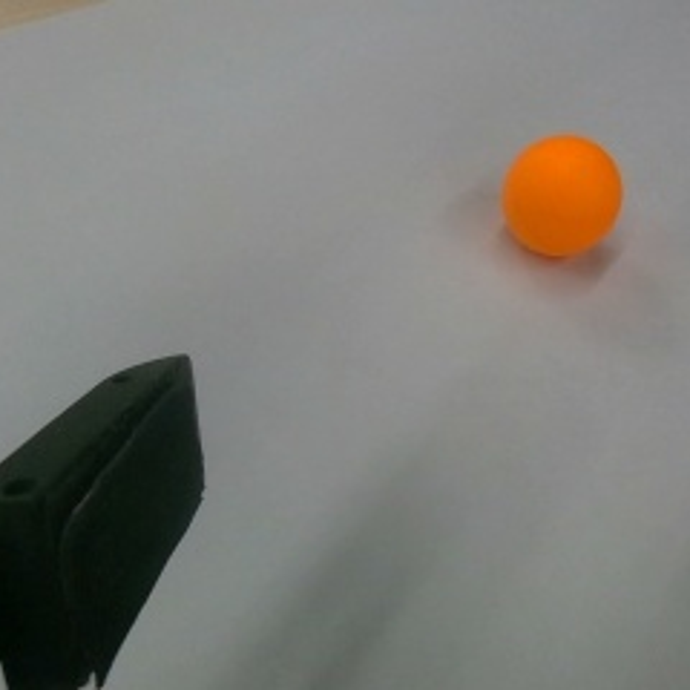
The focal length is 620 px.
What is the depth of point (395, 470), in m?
0.166
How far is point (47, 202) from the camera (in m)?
0.216
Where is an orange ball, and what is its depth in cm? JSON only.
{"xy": [562, 179], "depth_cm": 19.6}
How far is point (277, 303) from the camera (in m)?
0.198
